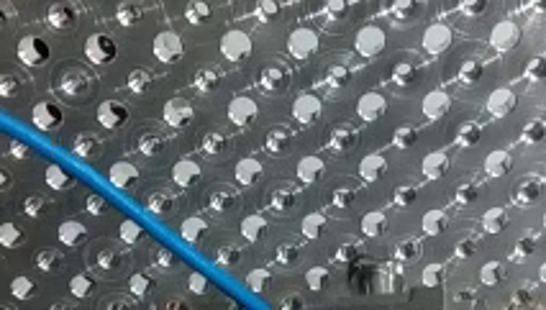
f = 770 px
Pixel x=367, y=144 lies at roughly 28.7 centimeters from the camera.
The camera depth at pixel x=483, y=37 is 27.1 centimeters.
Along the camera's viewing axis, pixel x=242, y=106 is 28.5 centimeters out.
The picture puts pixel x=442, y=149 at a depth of 28.6 centimeters.
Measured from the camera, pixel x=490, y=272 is 30.4 centimeters away.
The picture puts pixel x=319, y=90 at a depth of 28.1 centimeters.
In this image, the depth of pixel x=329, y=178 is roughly 29.2 centimeters.
